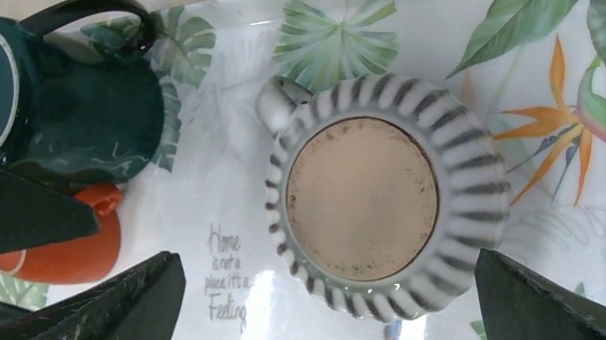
<question>With a dark bar growing down from the image's top, would the dark green mug stay uncovered longer than the orange cup?</question>
<answer>No</answer>
<question>Rotate this image 180 degrees: would the orange cup then appear lower than the dark green mug?</question>
<answer>No</answer>
<question>Was the camera aimed too far left to have the dark green mug centred?</question>
<answer>No</answer>
<question>Would a gripper starting at the right edge of the image have less or more risk of hitting the orange cup than one at the left edge?</question>
<answer>Less</answer>
<question>In standard image coordinates, is the x value of the dark green mug greater than half the image width?</question>
<answer>No</answer>
<question>Relative to the orange cup, is a rightward gripper move in the camera view a move toward or away from it?</question>
<answer>Away from</answer>
